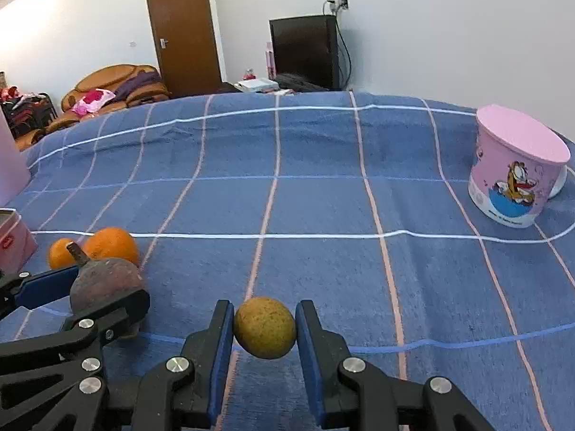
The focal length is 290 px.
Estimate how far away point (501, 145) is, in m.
0.17
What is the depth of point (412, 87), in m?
1.02
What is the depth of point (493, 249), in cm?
18.0
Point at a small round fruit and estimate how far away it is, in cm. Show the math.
Location: (264, 325)
Edges: (264, 297), (264, 359)
Span in the image = 359 - 297 = 62 px
Real span ≈ 2.5 cm
Distance from the camera = focal length · real span / span in the image = 290 · 2.5 / 62 = 11.7 cm
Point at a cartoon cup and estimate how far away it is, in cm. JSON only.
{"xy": [508, 183], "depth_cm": 17.7}
